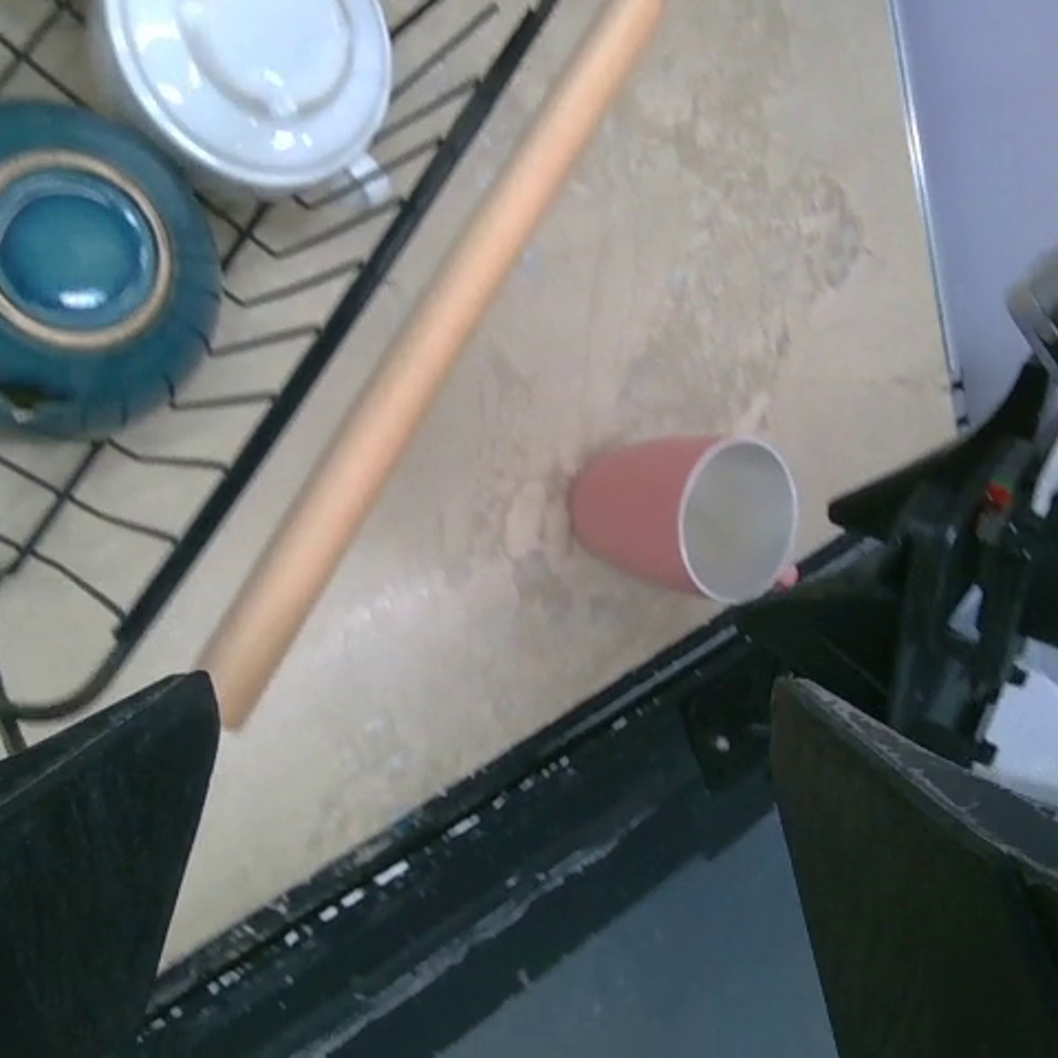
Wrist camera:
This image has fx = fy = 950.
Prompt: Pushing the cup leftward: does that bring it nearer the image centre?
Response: yes

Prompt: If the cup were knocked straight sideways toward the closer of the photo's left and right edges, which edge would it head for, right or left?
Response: right

